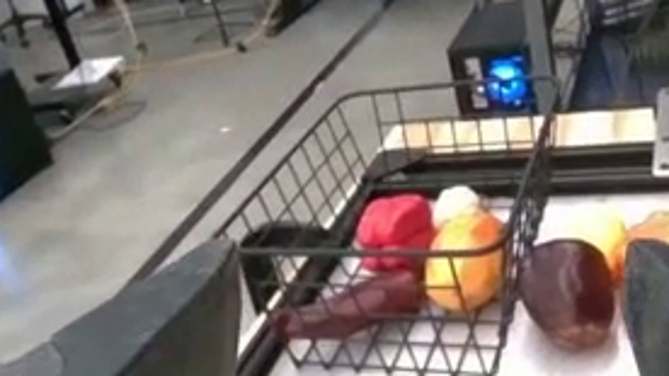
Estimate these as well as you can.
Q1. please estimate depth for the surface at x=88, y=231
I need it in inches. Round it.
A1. 111 in

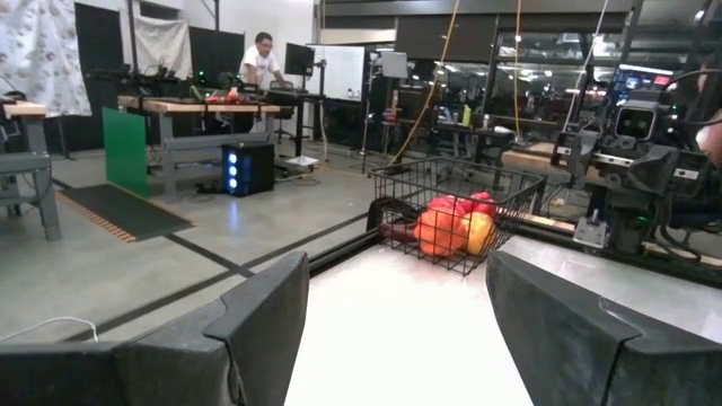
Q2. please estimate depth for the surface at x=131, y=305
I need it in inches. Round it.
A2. 67 in

